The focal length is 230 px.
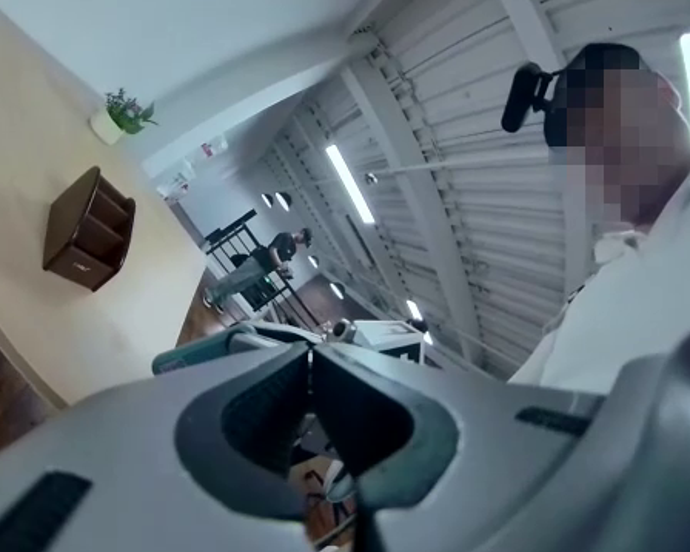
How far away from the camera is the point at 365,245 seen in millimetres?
4242

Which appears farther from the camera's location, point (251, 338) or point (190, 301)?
point (190, 301)

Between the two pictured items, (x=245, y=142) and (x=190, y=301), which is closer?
(x=190, y=301)

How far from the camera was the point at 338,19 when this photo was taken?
110.7 centimetres

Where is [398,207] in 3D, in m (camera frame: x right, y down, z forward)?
(0.772, -0.954, 3.195)

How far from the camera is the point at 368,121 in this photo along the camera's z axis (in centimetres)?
195.9

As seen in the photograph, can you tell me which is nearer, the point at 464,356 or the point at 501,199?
the point at 501,199

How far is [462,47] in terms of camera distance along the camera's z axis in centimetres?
110.1

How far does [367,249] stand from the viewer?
430.8cm

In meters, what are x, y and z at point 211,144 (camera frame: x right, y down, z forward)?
(-1.236, -1.201, 1.713)

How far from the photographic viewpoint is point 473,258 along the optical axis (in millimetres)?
2745

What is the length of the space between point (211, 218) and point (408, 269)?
359.9 centimetres

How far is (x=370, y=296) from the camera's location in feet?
15.294

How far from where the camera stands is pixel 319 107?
110.13 inches

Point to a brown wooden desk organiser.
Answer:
[85,232]

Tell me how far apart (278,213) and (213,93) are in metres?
2.866

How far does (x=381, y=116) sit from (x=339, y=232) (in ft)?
8.133

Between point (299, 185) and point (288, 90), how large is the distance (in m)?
2.352
